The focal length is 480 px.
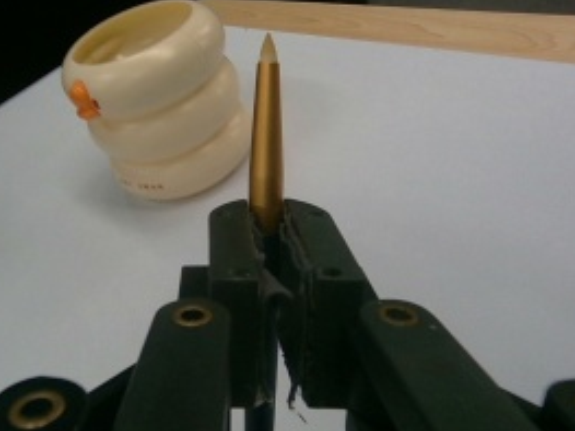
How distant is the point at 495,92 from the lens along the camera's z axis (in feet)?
1.037

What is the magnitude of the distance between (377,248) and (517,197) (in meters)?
0.073

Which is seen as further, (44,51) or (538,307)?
(44,51)

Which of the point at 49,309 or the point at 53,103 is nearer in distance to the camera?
the point at 49,309

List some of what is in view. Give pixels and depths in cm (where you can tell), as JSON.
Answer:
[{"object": "cream ringed holder", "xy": [158, 95], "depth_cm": 25.1}, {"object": "pencil", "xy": [263, 132]}]

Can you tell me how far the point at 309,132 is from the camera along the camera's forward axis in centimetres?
32.8

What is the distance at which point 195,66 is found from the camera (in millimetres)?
256

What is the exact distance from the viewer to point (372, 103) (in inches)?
13.27

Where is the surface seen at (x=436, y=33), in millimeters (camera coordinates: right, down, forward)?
(124, -155, 426)

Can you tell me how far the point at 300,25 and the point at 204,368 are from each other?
49.0 cm

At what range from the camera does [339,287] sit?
0.261ft

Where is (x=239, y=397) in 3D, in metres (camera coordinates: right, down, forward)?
(-0.008, 0.031, 0.080)

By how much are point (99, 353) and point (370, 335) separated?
0.661 ft

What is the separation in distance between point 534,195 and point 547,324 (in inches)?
2.91

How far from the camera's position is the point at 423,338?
2.76 inches

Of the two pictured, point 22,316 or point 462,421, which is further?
point 22,316

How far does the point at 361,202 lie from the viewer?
0.888ft

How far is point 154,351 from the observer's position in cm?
6.3
